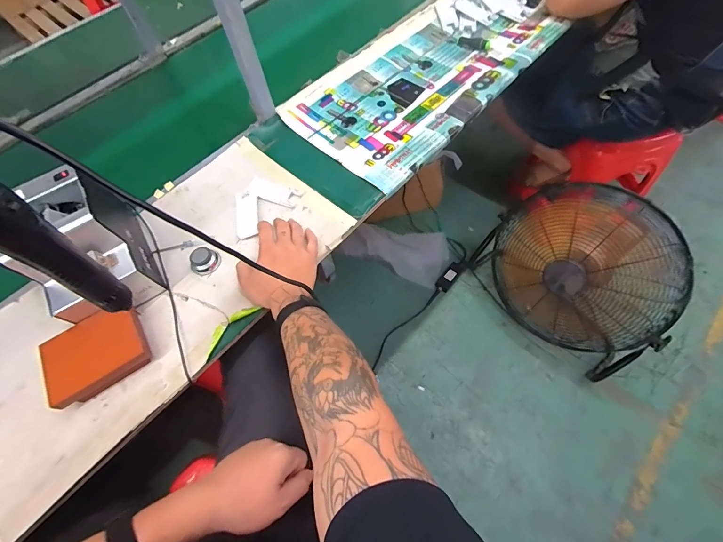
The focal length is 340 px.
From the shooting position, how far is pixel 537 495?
1.042 m

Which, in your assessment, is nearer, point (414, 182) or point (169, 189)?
point (169, 189)

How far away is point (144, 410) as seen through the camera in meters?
0.476

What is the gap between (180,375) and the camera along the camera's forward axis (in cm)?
49.4

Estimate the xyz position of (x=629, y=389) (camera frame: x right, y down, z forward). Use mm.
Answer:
(892, 395, 1144)

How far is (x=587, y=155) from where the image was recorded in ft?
3.623

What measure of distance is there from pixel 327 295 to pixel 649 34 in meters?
1.187

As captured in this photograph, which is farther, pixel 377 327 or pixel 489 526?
pixel 377 327

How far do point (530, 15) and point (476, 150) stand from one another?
0.657m

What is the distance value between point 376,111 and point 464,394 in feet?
3.134

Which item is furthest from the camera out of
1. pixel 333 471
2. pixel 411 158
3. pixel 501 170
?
pixel 501 170

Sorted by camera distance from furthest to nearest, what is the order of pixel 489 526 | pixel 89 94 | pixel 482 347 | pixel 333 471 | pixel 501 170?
1. pixel 501 170
2. pixel 482 347
3. pixel 489 526
4. pixel 89 94
5. pixel 333 471

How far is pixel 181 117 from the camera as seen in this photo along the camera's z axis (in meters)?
0.793

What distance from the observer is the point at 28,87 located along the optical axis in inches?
40.41

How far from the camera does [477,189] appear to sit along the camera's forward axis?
59.82 inches

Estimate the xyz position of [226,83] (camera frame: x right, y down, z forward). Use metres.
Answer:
(-0.313, -0.434, 0.793)

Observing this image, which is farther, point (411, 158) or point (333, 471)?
point (411, 158)

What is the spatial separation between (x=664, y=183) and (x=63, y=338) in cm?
222.4

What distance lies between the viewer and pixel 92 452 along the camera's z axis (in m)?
0.453

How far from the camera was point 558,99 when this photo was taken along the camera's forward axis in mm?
1005

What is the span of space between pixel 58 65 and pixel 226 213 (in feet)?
3.094

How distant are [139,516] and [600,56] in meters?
1.346

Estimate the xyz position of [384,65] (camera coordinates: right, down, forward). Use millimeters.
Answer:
(54, -486, 811)
